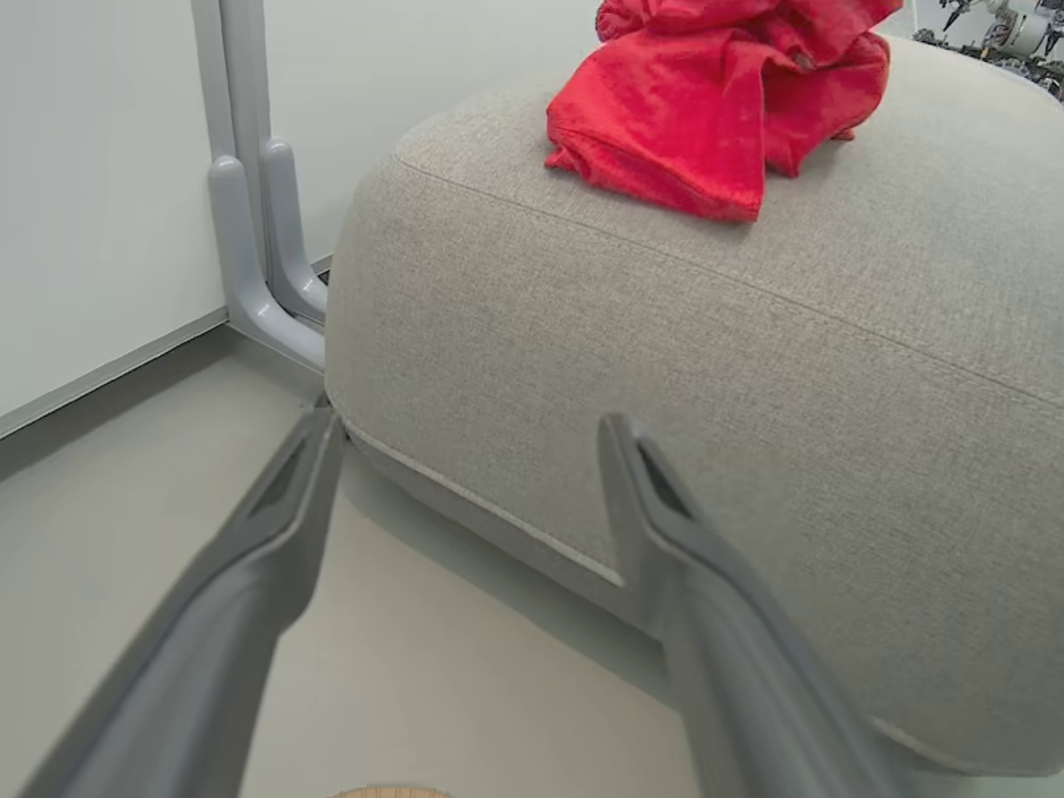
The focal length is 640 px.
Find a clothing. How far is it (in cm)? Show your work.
Pixel: (721, 89)
Edges: (566, 83), (886, 83)
Size in pixels = 886 − 566 = 320 px
Real size ≈ 18.1 cm
Depth = focal length × real size ÷ size in pixels = 640 × 18.1 ÷ 320 = 36.2 cm
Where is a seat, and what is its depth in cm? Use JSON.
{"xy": [793, 445], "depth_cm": 32.2}
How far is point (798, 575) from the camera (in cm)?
35.0
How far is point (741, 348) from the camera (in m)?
0.326
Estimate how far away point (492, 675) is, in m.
0.489
